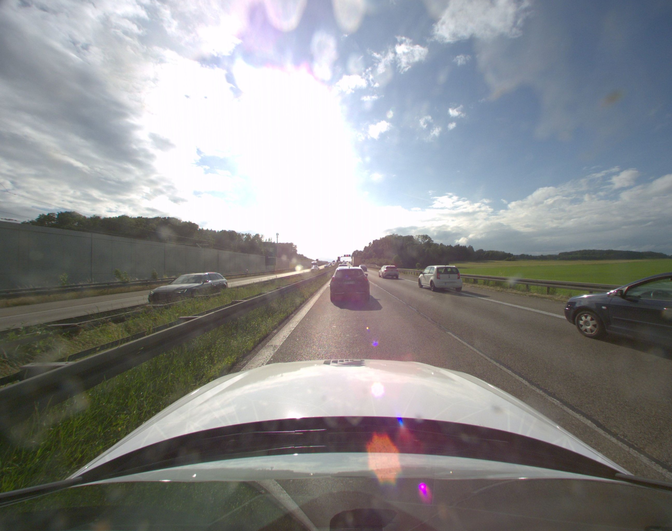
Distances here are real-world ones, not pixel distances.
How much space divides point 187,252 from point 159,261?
6303 mm

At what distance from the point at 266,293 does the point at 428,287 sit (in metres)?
12.0

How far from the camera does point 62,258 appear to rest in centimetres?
2234

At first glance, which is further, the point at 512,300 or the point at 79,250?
the point at 79,250

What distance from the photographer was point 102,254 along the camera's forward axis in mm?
26017

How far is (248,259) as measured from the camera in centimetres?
6475

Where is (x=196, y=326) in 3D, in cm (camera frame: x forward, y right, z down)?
(401, -230, 98)

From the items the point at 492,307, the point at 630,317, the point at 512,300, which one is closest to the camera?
the point at 630,317

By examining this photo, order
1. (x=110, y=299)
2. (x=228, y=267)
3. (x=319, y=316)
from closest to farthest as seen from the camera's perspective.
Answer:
(x=319, y=316)
(x=110, y=299)
(x=228, y=267)

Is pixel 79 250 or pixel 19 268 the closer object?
pixel 19 268

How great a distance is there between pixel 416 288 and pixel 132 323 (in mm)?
14191

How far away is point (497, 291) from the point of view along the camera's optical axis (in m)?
14.0

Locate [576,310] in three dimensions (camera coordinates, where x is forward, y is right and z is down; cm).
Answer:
(548, 514, 100)

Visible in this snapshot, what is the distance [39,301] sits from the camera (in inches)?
605

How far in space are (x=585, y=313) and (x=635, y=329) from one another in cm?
90

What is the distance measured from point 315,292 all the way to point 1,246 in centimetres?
2395

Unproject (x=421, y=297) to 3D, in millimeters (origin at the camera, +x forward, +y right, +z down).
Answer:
(11660, 3750, 1504)

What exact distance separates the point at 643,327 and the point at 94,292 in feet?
92.4

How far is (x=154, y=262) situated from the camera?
33182 mm

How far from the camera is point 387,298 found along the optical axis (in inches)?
444

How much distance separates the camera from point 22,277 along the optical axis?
19601 mm

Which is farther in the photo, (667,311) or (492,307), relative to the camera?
(492,307)

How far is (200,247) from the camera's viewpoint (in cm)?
4392
